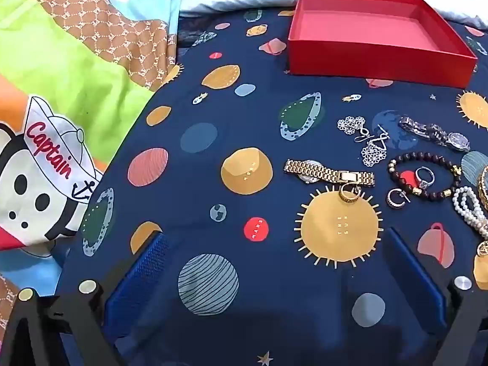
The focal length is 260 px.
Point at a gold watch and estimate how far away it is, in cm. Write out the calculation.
Pixel: (326, 173)
Endpoints: (285, 165), (374, 182)
Span in the image = sqrt((374 - 285)^2 + (182 - 165)^2) = 91 px
Actual span ≈ 7.8 cm
Depth = focal length * actual span / span in the image = 260 * 7.8 / 91 = 22.3 cm
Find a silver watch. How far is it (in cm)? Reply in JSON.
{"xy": [434, 131], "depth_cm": 22.5}
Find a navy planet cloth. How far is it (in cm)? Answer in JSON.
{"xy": [231, 133], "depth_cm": 25.9}
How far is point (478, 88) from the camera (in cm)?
27.1
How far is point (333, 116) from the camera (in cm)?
26.1
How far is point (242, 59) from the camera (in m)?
0.351
